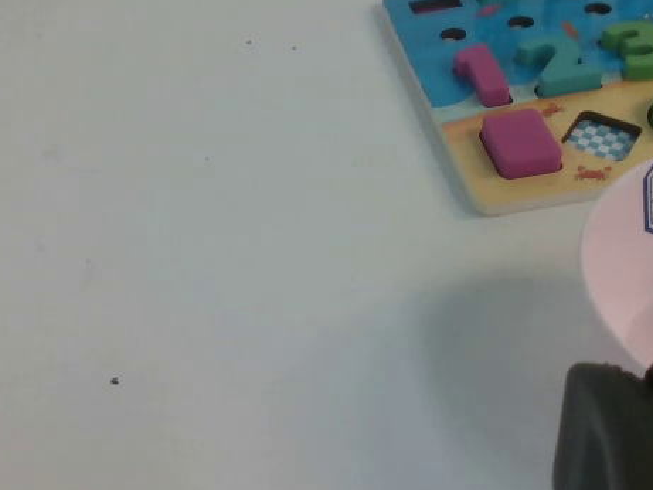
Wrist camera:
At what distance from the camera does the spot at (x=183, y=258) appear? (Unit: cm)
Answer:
It's 32.2 cm away.
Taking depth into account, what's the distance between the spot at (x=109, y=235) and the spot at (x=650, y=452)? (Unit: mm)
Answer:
Just about 277 mm.
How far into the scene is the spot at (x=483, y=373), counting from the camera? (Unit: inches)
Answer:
Estimated at 10.6 in.
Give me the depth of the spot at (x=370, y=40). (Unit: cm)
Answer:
43.0 cm or so.
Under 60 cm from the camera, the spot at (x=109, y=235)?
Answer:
Yes
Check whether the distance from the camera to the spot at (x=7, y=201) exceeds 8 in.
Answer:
Yes
